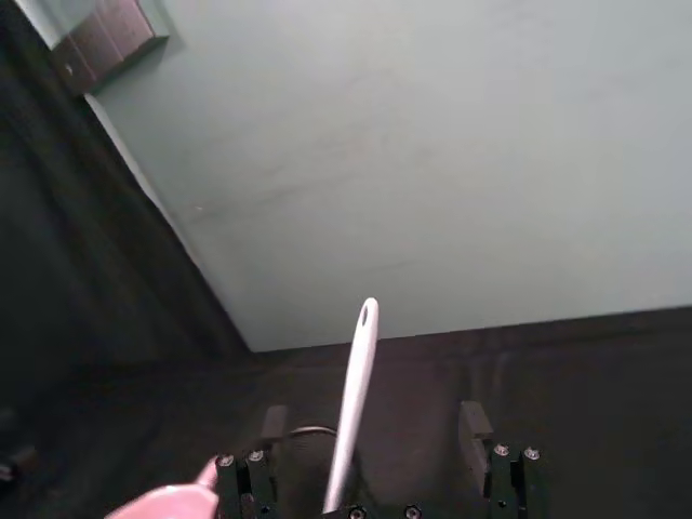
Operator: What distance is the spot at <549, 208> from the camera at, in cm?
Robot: About 66.4 centimeters.
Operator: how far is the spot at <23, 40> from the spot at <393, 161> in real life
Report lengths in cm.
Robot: About 74.0 centimeters.
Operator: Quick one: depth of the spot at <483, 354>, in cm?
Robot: About 41.3 centimeters.
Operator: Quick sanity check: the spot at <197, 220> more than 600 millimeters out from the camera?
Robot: Yep.
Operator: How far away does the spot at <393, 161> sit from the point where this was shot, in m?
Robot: About 0.717 meters.
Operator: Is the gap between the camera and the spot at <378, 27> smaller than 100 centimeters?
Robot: Yep.
